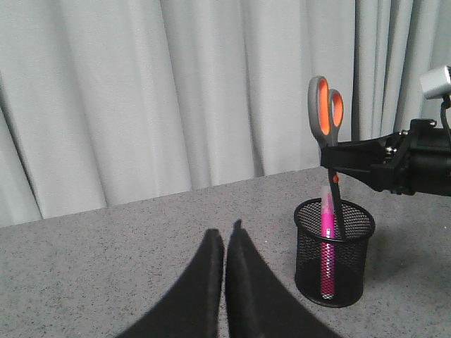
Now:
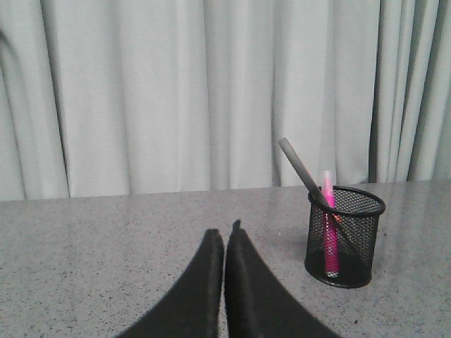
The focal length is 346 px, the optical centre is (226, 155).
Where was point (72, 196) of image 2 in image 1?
[45, 217]
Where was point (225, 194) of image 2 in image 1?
[208, 194]
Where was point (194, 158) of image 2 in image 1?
[170, 161]
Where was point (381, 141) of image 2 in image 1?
[363, 116]
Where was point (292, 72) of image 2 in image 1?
[266, 57]
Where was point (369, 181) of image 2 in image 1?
hidden
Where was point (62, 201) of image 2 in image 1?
[35, 223]
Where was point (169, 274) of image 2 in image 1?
hidden
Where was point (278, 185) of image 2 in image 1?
[261, 174]
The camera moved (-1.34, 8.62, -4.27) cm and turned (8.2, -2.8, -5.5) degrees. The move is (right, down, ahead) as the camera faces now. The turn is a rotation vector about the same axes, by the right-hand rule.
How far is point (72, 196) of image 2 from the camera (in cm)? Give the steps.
Same point in image 1: (45, 217)
Lens distortion: small
With the camera's turn undone = (45, 217) rotated by (-8.2, 2.8, 5.5) degrees = (53, 250)
Disparity in y = 250 - 196 = 54 px
Pixels from centre = 250 - 155 = 95 px
Depth = (focal length * move down - pixels from centre * move ahead) / disparity = (346 * 8.62 - 95 * (-4.27)) / 54 = (2982.52 - (-405.65)) / 54 = 3388.17 / 54 = 62.7 cm
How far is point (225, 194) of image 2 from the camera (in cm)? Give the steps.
Same point in image 1: (208, 194)
Lens distortion: small
With the camera's turn undone = (208, 194) rotated by (-8.2, 2.8, 5.5) degrees = (219, 244)
Disparity in y = 244 - 194 = 50 px
Pixels from centre = 244 - 155 = 89 px
Depth = (focal length * move down - pixels from centre * move ahead) / disparity = (346 * 8.62 - 89 * (-4.27)) / 50 = (2982.52 - (-380.03)) / 50 = 3362.55 / 50 = 67.3 cm
